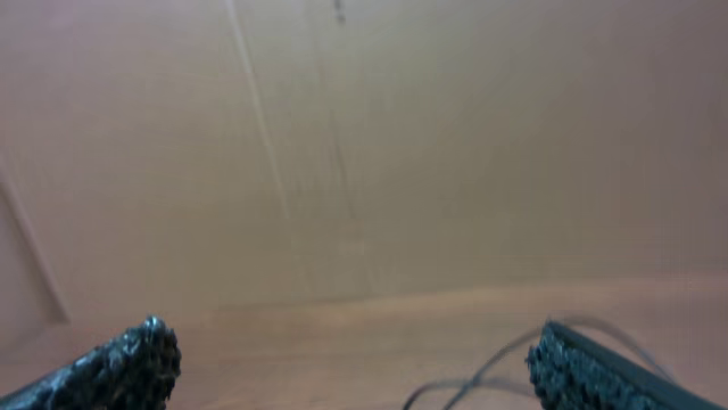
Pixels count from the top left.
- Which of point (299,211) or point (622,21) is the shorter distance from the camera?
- point (622,21)
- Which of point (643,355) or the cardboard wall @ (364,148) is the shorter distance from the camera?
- point (643,355)
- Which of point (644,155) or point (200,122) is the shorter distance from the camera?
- point (644,155)
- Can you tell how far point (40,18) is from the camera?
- 711mm
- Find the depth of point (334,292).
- 774mm
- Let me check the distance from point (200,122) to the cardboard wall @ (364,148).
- 326mm
